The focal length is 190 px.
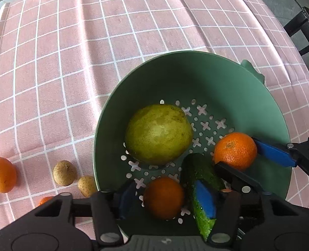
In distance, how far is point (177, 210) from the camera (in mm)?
167

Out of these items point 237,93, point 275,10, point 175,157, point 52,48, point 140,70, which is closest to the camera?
point 140,70

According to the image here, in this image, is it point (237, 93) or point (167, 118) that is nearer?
point (167, 118)

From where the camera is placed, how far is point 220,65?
0.18 m

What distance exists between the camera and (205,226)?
129 mm

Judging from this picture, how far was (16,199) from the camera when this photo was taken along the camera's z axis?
17.8cm

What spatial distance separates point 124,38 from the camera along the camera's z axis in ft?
0.84

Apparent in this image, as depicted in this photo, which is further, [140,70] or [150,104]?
[150,104]

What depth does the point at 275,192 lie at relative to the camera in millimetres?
160

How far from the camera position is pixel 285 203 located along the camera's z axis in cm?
6.9

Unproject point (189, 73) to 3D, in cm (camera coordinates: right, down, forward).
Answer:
(3.6, -5.5, 19.2)

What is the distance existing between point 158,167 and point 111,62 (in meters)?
0.15

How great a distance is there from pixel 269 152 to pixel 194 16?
0.859 feet

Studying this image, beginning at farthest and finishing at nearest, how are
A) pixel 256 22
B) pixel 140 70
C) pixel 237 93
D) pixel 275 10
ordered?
pixel 275 10 → pixel 256 22 → pixel 237 93 → pixel 140 70

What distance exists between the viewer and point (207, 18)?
295 mm

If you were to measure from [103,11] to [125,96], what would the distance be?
0.671ft

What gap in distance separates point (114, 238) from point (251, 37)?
385 millimetres

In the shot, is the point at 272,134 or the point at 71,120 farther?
the point at 71,120

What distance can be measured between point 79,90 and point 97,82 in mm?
26

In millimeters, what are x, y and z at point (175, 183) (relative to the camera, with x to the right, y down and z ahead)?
(21, 57, 178)

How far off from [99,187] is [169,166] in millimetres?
110

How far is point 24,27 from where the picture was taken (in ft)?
0.78

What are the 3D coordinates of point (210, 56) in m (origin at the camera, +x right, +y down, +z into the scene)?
(0.055, -0.070, 0.172)
